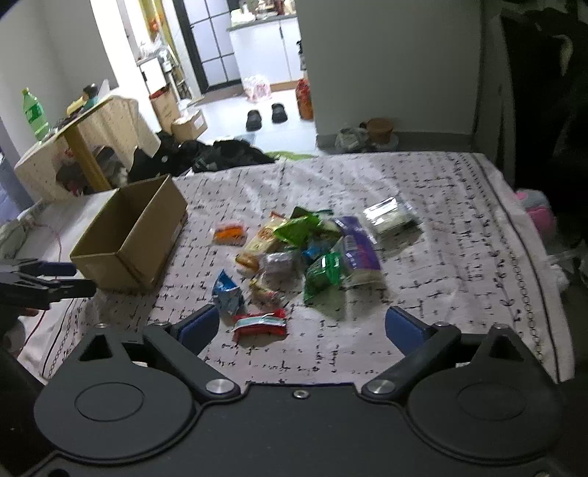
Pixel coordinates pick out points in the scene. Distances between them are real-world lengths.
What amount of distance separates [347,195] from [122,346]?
44.5 centimetres

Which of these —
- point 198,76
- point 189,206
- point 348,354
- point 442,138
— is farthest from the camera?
point 198,76

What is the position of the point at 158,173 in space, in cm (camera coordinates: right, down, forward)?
(-85.1, -41.0, 144.3)

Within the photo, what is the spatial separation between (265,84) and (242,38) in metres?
0.534

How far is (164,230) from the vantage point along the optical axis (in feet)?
1.428

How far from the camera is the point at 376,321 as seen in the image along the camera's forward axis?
0.316m

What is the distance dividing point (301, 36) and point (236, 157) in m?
0.693

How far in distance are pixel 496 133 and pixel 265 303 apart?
1.333 meters

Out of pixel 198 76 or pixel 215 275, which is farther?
pixel 198 76

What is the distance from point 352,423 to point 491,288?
350 millimetres

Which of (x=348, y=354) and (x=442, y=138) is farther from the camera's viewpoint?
(x=442, y=138)

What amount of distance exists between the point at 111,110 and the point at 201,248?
3.616ft

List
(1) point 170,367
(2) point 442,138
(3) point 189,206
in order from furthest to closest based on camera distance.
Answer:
(2) point 442,138 > (3) point 189,206 > (1) point 170,367

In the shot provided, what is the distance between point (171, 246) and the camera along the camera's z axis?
449 mm

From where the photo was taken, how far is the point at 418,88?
3.841 feet

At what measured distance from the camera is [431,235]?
14.47 inches

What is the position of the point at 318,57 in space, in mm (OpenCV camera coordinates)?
(83, -909, 1131)

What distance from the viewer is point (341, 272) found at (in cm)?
34.2

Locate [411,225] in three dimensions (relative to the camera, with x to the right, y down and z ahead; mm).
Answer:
(163, -25, 389)

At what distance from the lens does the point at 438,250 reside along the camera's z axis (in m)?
0.348

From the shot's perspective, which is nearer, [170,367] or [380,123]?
[170,367]

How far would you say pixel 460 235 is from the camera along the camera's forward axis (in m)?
0.370

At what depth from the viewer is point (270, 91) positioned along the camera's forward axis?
234.1cm
